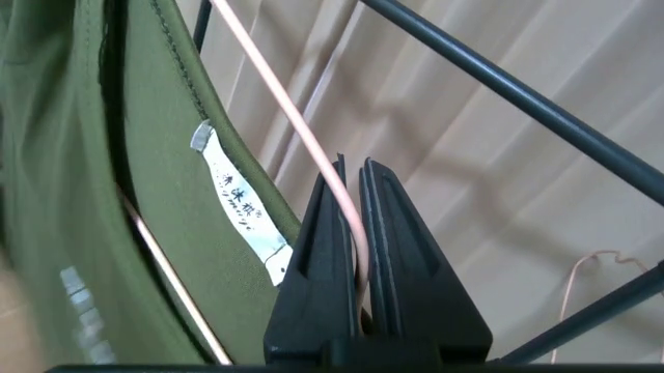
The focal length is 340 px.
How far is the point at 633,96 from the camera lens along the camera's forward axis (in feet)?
1.53

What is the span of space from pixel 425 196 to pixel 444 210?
4.8cm

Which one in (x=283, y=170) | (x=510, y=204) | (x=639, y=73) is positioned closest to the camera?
(x=639, y=73)

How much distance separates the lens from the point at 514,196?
2.000ft

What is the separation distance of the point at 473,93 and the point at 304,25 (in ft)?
1.12

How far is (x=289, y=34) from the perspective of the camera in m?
0.65

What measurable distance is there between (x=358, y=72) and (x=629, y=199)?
49.3 cm

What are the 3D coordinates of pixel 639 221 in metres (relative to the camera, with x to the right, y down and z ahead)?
(0.489, 0.055, 0.525)

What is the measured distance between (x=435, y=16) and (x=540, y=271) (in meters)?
0.51

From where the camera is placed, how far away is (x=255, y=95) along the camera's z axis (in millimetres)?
783

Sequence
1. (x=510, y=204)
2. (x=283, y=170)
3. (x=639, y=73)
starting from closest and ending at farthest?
(x=639, y=73) → (x=510, y=204) → (x=283, y=170)

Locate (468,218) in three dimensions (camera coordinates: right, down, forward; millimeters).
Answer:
(278, 64, 674)

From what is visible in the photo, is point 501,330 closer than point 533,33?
No

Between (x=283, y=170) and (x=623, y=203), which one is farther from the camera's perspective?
(x=283, y=170)

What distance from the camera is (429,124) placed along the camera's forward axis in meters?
0.64

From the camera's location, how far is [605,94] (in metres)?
0.48

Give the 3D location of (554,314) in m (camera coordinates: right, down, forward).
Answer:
(0.441, 0.252, 0.653)

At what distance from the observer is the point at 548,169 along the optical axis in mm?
561

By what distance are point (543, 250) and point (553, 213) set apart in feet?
0.26

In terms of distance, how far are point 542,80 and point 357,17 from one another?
12.87 inches

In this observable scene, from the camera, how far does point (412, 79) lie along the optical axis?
615 mm

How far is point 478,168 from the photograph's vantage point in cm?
63.0
